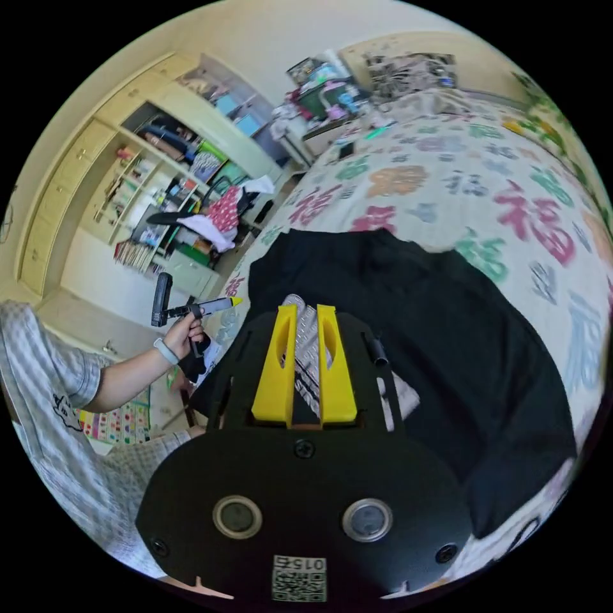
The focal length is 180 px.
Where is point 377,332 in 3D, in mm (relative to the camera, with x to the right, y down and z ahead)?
(109, 34, 270)

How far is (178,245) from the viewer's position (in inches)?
70.90

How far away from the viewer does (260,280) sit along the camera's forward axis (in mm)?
527

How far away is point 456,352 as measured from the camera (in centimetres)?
18.6

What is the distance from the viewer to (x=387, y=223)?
35.0 cm

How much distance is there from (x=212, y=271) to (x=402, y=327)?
240.6cm

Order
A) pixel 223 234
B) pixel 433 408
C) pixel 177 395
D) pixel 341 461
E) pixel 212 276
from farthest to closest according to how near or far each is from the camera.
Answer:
pixel 212 276 → pixel 177 395 → pixel 223 234 → pixel 433 408 → pixel 341 461

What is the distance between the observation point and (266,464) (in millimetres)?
40

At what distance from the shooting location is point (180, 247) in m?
1.806

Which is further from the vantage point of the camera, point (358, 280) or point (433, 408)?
point (358, 280)

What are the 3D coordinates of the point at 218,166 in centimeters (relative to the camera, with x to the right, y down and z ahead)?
(-104.8, -167.1, 153.3)

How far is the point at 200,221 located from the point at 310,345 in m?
1.056

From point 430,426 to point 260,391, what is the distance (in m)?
0.244

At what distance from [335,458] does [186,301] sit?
3.096 m

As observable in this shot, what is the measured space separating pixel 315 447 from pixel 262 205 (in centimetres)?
254.1

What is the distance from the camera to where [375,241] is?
33.9 centimetres

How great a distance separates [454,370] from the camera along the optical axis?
7.06 inches

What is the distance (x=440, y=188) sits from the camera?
0.293 metres

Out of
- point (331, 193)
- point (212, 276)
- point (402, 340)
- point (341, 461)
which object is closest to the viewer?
point (341, 461)

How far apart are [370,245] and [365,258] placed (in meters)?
0.033

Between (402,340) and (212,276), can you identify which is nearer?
(402,340)

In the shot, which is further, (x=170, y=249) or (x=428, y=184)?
(x=170, y=249)

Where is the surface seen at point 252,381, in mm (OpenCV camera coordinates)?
(-24, 30, 70)
